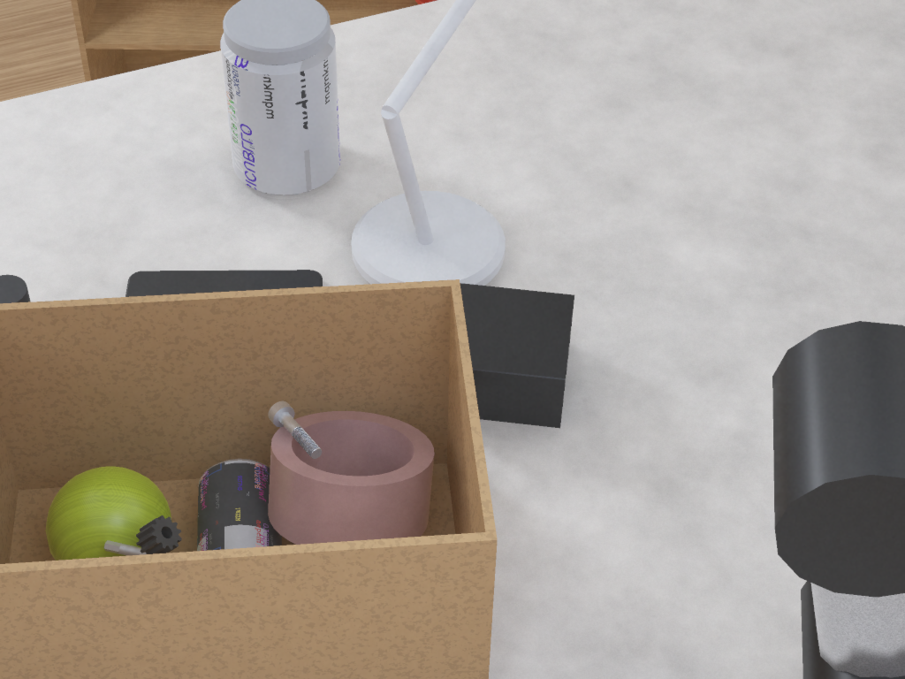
| further back: the jar located at (281,95) or the gear located at (159,536) | the jar |
| line length the jar located at (281,95) to the box located at (518,352) | 11.3 in |
| distance between pixel (815,59) and pixel (259,398) | 26.7 in |
| greater camera distance (the bolt located at (285,420), pixel (413,225)) | pixel (413,225) |
| distance from pixel (652,556) to the bolt located at (285,420) | 10.1 in |
| camera-to-box located at (518,352) distance | 42.6 in |
| dist the gear located at (159,536) to pixel (190,542) | 4.2 in |
